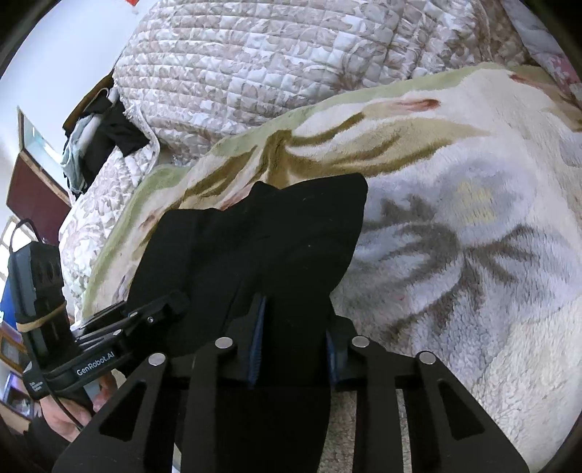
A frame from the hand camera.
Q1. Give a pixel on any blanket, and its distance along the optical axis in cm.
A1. (455, 218), 11.0 cm

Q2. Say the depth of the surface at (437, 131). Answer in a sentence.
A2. The surface at (437, 131) is at a depth of 14.0 cm.

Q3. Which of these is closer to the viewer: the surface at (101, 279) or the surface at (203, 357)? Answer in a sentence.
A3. Of the surface at (101, 279) and the surface at (203, 357), the camera is closer to the surface at (203, 357).

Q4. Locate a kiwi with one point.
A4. The camera can't see the kiwi from here.

